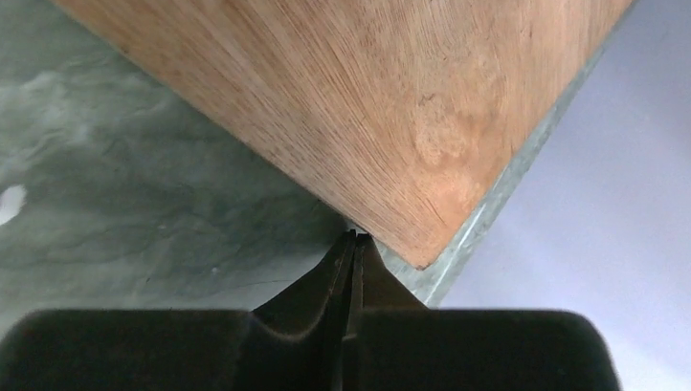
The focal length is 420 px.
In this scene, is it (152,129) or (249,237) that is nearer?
(152,129)

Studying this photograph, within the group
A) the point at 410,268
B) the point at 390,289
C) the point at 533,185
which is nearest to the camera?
the point at 390,289

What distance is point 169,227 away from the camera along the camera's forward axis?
9.5 centimetres

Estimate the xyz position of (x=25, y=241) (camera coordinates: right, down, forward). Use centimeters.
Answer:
(-5.5, 0.8, 7.5)

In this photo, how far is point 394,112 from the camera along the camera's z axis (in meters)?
0.122

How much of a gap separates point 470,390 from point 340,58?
8.4 centimetres

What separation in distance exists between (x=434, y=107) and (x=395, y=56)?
30mm

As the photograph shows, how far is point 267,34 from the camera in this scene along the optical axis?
83mm

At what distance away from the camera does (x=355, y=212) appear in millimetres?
138

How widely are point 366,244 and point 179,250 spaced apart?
0.053 m

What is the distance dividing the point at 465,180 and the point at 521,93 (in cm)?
4.4

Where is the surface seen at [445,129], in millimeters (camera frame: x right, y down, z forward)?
(36, -24, 146)

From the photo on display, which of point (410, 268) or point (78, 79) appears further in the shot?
point (410, 268)

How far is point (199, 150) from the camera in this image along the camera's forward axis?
0.293 feet

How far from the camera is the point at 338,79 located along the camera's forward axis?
102 millimetres

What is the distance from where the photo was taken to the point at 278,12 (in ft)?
0.270

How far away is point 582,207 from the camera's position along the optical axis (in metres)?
0.262

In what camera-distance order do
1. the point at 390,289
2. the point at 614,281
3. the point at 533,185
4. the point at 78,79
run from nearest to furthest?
the point at 78,79 < the point at 390,289 < the point at 614,281 < the point at 533,185

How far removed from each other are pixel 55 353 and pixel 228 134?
0.065 m

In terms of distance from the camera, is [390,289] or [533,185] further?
[533,185]

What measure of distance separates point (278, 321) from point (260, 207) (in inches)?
1.78

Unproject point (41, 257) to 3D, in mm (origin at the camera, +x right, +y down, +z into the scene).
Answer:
(-55, 11, 79)

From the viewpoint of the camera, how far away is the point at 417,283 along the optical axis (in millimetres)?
233
